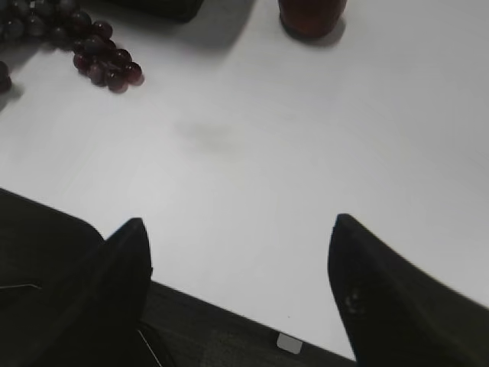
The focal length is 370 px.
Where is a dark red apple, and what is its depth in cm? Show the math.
Location: (309, 17)
Edge pixels: (280, 21), (338, 21)
Span in the image = 338 − 280 = 58 px
True span ≈ 5.5 cm
Distance from the camera = focal length × true span / span in the image = 370 × 5.5 / 58 = 35.1 cm
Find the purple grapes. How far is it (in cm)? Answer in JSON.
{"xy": [99, 57], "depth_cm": 32.9}
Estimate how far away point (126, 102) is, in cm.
33.0
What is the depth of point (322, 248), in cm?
27.9
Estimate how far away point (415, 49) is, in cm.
35.6
